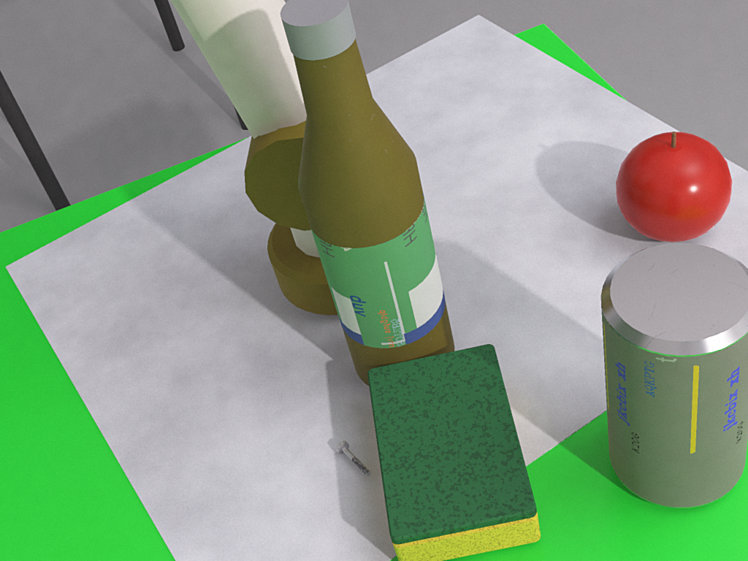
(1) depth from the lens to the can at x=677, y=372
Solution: 431 millimetres
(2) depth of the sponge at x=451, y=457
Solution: 516 millimetres
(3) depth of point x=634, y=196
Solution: 602 millimetres
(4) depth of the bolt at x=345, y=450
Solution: 561 millimetres
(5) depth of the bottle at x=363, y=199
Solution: 489 millimetres
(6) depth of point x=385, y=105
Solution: 788 millimetres
